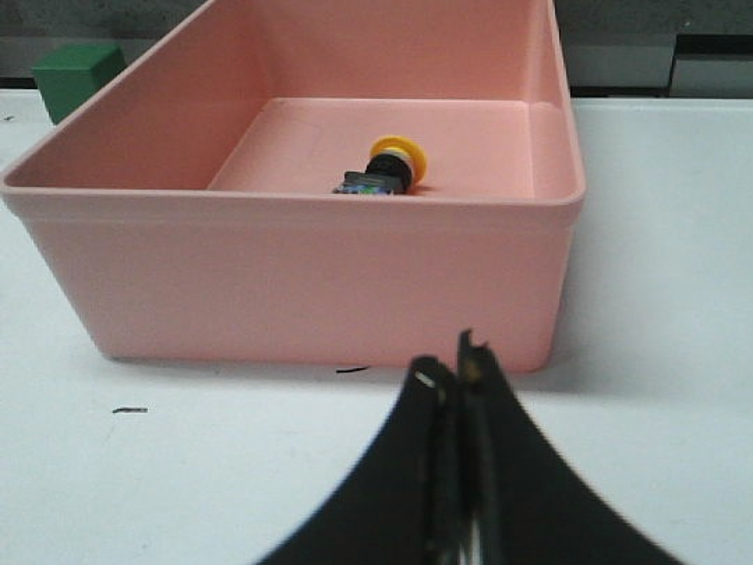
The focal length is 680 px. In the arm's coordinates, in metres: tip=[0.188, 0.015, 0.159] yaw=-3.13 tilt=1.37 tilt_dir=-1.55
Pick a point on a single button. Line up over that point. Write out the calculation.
Single button: pixel (381, 173)
Where the gripper would land: below the image
Gap right in the image: about -0.047 m
Gap up in the image: about 0.288 m
Image right, in the arm's axes = (cos(yaw), sin(yaw)) = (cos(-3.13), sin(-3.13)) = (-1.000, -0.012)
Image up, in the arm's axes = (-sin(yaw), cos(yaw)) = (0.012, -1.000)
Move = gap right * image right + gap up * image up = -0.047 * (-1.000, -0.012) + 0.288 * (0.012, -1.000) = (0.050, -0.287) m
Goal = tip + move = (0.188, 0.015) + (0.050, -0.287) = (0.238, -0.272) m
Length of the move = sqrt(0.050^2 + (-0.287)^2) = 0.291 m
Lined up to begin with (within 0.02 m)? 0.291 >= 0.02, so no
